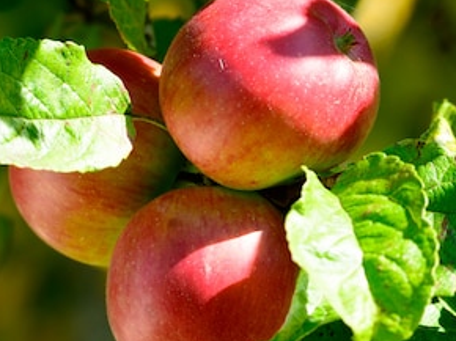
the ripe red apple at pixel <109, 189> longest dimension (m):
0.07
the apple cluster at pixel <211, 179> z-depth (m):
0.65
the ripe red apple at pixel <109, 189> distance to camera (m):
0.64
